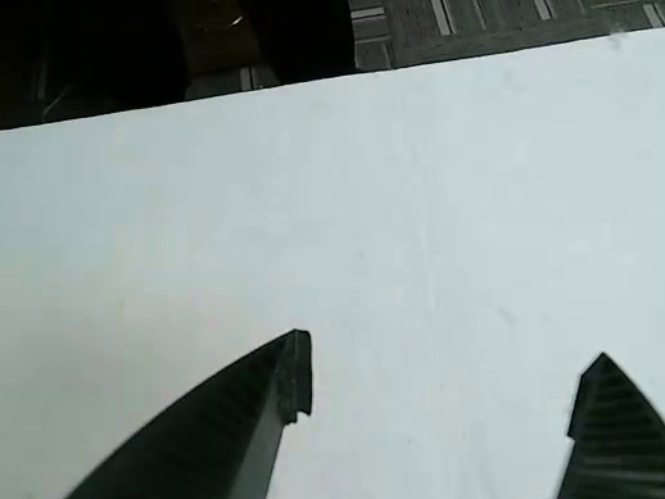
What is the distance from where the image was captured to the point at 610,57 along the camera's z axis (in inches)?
15.20

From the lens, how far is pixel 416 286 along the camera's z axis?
33.2 cm

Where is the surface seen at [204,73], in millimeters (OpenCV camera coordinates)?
(-271, -373, 1252)

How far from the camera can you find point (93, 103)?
46.67 inches

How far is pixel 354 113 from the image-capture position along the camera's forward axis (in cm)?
38.6

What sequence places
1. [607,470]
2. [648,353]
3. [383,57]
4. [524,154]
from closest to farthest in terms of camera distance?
[607,470] < [648,353] < [524,154] < [383,57]

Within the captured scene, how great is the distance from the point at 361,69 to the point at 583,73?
0.879m

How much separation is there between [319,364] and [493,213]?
0.138 m

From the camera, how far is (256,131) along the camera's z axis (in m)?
0.387

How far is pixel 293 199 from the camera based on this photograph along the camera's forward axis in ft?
1.191

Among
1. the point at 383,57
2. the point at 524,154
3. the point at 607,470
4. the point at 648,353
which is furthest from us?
the point at 383,57

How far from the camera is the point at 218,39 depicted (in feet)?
4.036

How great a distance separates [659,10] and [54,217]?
1.280 metres

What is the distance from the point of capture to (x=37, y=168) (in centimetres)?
39.1

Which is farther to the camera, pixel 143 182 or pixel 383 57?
pixel 383 57

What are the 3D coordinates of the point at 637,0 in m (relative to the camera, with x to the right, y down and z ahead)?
(0.638, -0.521, 1.218)

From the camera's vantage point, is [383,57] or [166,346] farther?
[383,57]

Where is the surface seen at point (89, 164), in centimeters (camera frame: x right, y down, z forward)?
(-16.0, -5.6, 38.9)

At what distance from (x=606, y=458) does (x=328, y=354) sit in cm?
23.3

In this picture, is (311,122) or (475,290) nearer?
(475,290)

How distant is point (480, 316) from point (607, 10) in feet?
3.770

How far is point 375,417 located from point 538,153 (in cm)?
19.1

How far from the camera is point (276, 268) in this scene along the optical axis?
1.131ft
